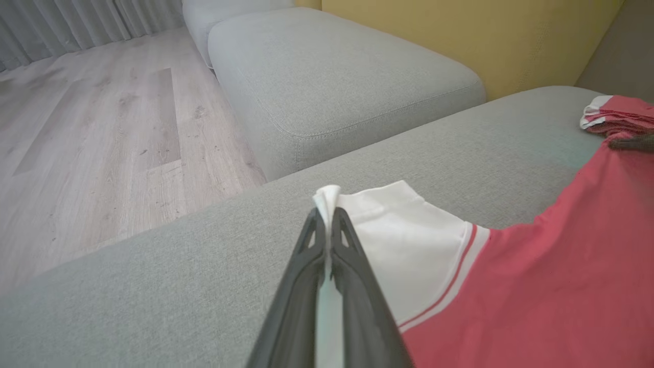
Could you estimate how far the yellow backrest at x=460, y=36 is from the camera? roughly 665 millimeters
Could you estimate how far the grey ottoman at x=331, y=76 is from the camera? roughly 568 millimeters
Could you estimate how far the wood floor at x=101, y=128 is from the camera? roughly 1222 millimeters
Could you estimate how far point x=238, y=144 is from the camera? roughly 1036 millimeters
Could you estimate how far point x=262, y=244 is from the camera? roughly 254 millimeters
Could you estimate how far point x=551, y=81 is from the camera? roughly 589 millimeters
